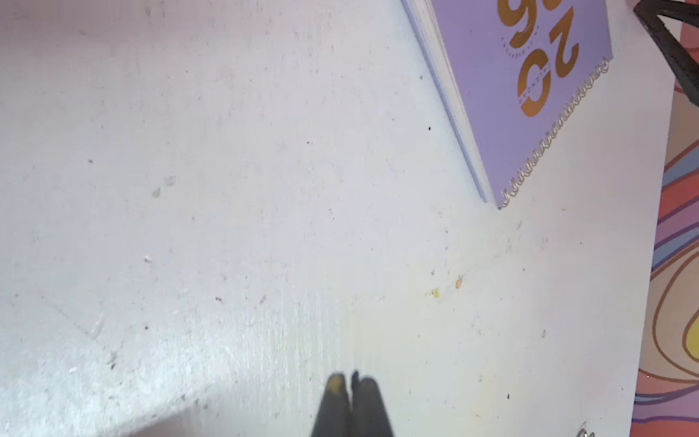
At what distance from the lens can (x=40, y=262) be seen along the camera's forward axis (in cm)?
14.1

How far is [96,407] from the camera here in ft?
0.54

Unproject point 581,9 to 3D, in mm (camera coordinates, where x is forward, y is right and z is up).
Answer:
(285, 150, 126)

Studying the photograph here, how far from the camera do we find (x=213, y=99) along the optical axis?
0.16 metres

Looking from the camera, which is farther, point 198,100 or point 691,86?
point 691,86

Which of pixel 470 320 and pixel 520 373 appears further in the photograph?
pixel 520 373

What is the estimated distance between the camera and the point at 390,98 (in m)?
0.21

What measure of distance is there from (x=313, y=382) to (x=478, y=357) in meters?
0.13

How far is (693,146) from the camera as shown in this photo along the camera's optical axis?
0.49 meters

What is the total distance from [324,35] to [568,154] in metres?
0.23

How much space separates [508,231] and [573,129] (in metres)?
0.09

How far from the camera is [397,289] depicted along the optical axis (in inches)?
9.79

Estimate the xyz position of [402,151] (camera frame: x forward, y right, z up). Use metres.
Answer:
(0.227, 0.026, 0.032)

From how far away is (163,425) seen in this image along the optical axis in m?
0.18

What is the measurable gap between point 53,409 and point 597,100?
36.7cm

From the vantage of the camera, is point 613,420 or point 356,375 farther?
point 613,420

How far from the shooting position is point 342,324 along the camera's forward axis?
0.753 ft

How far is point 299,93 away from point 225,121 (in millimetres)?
33

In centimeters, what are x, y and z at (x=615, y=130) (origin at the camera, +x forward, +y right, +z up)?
(37.5, 21.7, 6.9)

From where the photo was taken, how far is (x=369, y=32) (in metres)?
0.20

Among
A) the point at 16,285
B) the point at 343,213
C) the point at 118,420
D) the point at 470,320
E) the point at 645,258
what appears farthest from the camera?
the point at 645,258

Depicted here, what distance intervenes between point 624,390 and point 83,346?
53.0 centimetres

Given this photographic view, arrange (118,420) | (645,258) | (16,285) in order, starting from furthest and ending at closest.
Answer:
(645,258)
(118,420)
(16,285)
